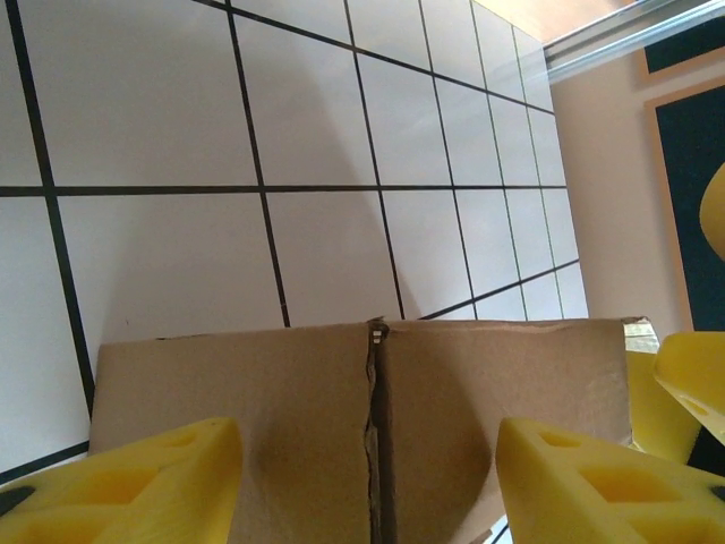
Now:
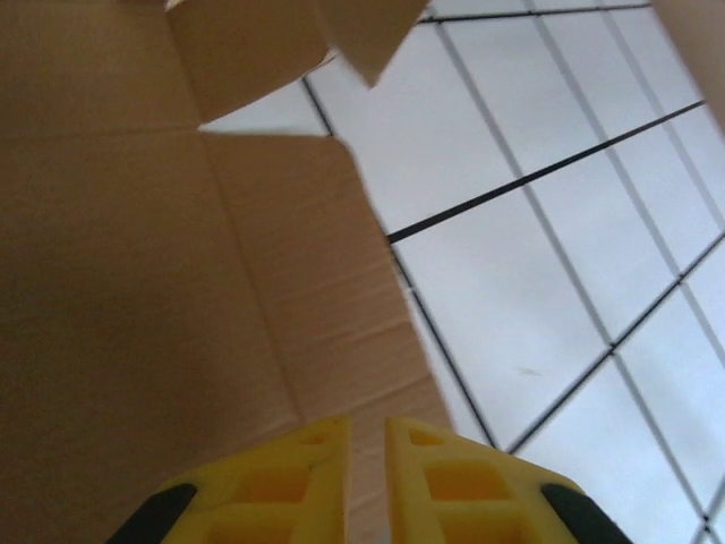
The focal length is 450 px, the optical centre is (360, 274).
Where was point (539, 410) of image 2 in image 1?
out of view
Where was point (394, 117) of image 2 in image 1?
hidden
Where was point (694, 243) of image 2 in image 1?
hidden
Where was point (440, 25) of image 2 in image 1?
[474, 303]
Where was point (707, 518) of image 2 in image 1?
out of view
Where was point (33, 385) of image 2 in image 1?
out of view
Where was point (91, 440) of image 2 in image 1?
out of view
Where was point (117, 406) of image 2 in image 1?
out of view
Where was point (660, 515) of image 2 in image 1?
out of view
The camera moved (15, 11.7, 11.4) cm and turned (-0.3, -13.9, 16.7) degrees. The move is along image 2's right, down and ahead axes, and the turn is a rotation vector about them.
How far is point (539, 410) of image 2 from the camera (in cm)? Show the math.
Match in image 1: out of view, so can't triangulate
Depth ≈ 19.7 cm
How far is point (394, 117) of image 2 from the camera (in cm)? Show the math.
Match in image 1: hidden, so can't triangulate
Depth ≈ 20.7 cm
